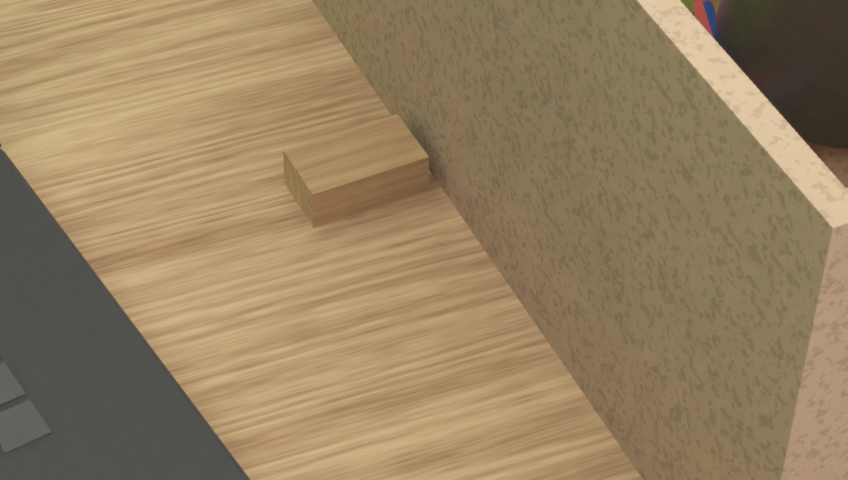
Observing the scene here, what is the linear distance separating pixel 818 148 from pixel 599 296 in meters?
0.160

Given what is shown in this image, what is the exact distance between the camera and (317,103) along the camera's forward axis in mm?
815

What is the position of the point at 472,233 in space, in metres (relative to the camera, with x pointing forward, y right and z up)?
(0.766, 0.017, 0.002)

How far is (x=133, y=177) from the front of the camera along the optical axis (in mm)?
785

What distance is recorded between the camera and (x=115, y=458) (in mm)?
675

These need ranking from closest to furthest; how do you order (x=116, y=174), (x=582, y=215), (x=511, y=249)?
(x=582, y=215), (x=511, y=249), (x=116, y=174)

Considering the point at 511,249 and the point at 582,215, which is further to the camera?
the point at 511,249

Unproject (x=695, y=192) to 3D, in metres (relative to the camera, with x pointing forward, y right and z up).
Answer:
(0.591, 0.075, 0.013)

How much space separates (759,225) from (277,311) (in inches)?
8.87

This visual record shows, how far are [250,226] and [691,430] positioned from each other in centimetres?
20.0

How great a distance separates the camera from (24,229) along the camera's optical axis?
747 millimetres

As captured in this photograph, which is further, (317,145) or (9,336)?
(317,145)

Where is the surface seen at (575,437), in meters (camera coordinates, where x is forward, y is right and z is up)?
(0.699, 0.049, -0.064)

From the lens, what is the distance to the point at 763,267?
567 mm

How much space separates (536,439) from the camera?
0.699 metres

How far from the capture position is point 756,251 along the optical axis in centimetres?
56.8

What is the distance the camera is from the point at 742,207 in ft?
1.863

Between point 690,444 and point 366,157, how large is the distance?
0.184 meters

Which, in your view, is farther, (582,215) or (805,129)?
(805,129)

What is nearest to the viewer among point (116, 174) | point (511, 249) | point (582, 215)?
point (582, 215)

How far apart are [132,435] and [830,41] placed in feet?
0.886

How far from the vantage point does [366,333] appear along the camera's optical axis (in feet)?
2.398

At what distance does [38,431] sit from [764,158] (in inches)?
10.26
